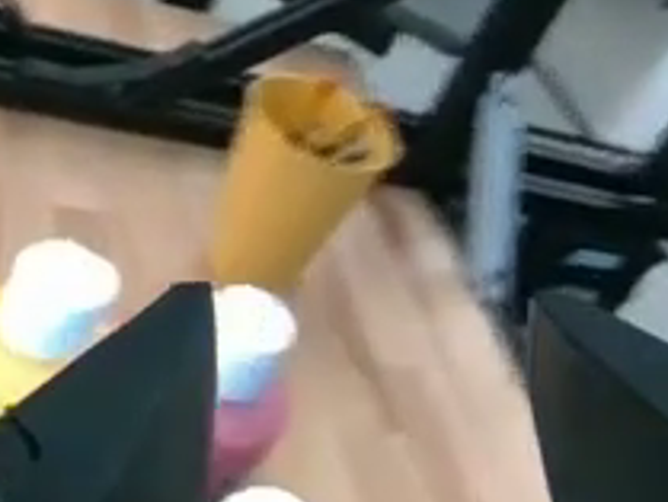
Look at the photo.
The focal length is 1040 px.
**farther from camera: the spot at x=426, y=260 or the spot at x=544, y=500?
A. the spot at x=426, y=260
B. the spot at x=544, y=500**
A.

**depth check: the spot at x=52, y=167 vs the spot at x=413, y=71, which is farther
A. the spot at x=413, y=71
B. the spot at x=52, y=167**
A.

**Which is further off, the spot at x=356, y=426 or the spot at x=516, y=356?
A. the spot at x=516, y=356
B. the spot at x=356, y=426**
A.

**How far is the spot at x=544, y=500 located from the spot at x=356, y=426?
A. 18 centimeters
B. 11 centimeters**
B.

